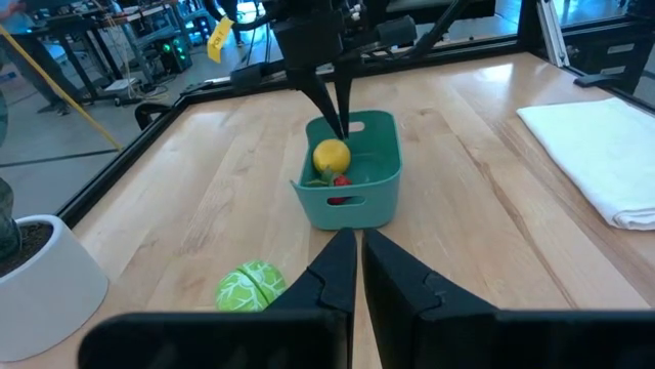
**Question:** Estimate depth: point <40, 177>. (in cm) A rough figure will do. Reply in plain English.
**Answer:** The z-distance from the camera to point <40, 177> is 264 cm.

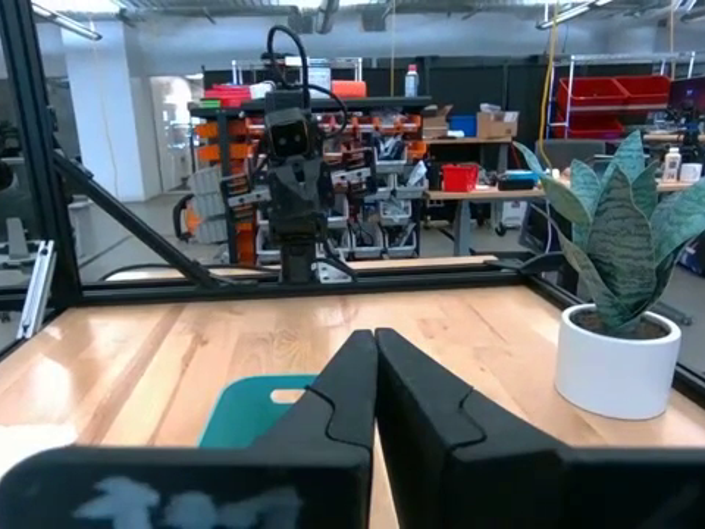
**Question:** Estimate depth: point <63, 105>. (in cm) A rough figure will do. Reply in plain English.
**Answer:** The z-distance from the camera to point <63, 105> is 465 cm.

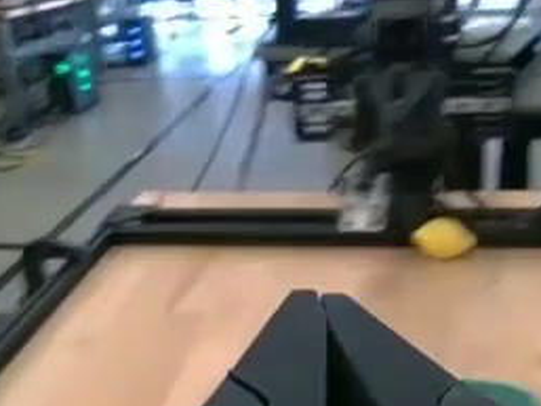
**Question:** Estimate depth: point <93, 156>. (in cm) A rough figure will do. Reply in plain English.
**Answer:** The z-distance from the camera to point <93, 156> is 422 cm.

